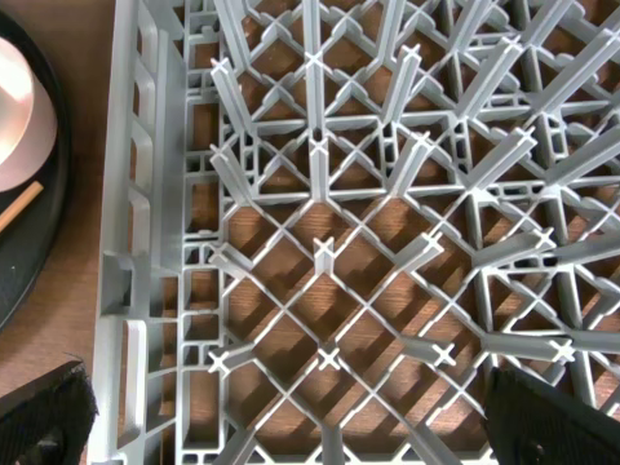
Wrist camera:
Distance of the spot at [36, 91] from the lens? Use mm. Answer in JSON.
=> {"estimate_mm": 288}
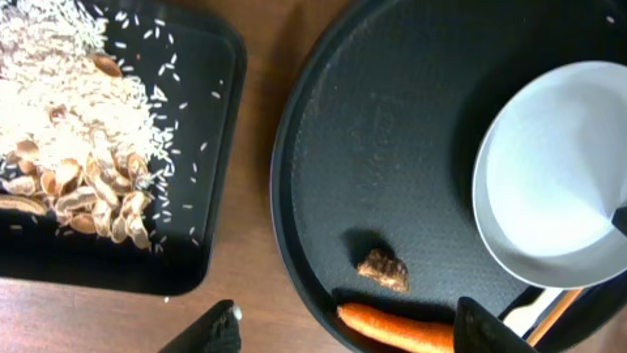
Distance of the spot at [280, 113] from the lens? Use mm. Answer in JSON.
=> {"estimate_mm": 311}
